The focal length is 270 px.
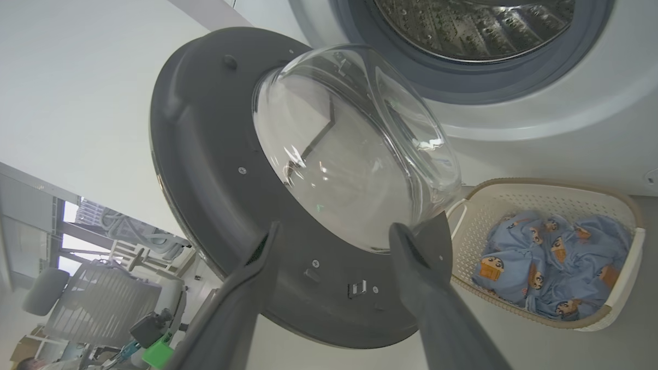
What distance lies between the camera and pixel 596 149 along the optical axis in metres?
0.398

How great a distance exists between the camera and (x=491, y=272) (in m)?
0.518

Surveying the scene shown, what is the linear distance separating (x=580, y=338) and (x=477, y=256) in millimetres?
228

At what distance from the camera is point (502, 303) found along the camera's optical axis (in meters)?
0.423

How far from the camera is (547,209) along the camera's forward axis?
1.749ft

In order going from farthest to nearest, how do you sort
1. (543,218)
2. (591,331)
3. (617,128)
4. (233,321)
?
1. (543,218)
2. (591,331)
3. (617,128)
4. (233,321)

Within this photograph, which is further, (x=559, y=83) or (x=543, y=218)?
(x=543, y=218)

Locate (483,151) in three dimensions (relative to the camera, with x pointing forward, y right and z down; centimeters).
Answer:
(54.9, 31.1, -6.8)

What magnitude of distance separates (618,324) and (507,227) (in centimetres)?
23.0

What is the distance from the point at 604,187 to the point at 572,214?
4.81 inches

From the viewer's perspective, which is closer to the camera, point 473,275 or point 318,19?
point 318,19

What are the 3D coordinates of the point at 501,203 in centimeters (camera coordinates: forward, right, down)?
(59.3, 38.2, 4.2)

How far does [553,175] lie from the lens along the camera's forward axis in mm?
504

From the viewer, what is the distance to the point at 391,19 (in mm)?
507

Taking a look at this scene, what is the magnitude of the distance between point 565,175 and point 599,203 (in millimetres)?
82

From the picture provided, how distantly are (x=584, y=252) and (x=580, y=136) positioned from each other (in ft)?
0.610

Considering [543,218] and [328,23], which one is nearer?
[328,23]

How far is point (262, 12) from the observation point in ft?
1.611

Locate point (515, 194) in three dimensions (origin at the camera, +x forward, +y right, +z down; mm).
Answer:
(553, 385, 20)

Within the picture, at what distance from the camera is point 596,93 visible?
342 millimetres

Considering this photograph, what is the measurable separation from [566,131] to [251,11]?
1.822ft

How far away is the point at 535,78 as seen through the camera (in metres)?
0.373

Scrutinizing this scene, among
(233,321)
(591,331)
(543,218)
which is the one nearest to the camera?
(233,321)
